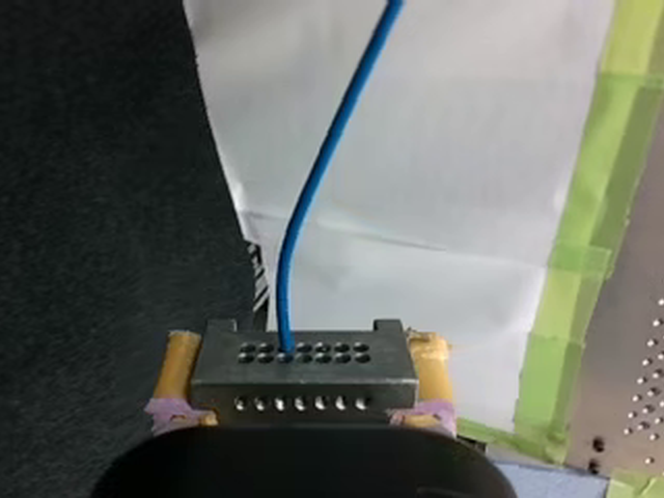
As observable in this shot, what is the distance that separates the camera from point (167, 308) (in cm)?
50.4

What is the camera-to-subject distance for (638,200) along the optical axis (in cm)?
44.2

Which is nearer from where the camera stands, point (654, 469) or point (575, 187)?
point (575, 187)

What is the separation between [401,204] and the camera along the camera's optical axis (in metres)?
0.51

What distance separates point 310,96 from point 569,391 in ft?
1.08

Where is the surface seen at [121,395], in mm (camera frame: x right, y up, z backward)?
(-150, -104, -435)

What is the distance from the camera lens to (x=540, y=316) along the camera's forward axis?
0.52m

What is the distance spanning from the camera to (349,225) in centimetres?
54.7

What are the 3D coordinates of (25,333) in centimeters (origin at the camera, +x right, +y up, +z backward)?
(-19.4, -5.3, -38.7)

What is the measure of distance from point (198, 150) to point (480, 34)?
25.5 centimetres

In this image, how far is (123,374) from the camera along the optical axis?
0.44 metres

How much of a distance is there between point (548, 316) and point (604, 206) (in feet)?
0.34

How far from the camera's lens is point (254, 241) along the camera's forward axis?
24.05 inches

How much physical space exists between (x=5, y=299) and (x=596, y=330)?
0.43 metres

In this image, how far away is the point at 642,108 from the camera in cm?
41.0

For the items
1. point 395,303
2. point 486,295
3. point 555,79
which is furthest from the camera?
point 395,303

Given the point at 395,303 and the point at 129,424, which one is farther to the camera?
the point at 395,303

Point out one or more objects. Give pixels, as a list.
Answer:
- blue cable (314, 183)
- grey metal connector (303, 366)
